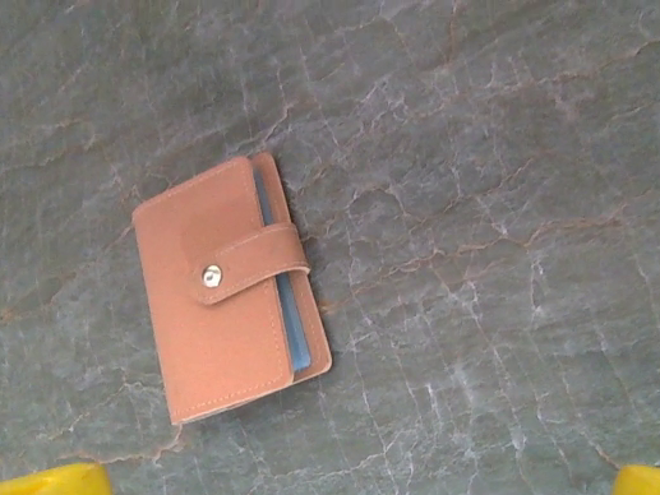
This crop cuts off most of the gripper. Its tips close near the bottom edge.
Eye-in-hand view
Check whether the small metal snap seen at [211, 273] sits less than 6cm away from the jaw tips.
no
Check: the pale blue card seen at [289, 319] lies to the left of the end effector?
yes
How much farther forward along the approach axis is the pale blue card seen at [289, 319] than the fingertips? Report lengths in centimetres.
12cm
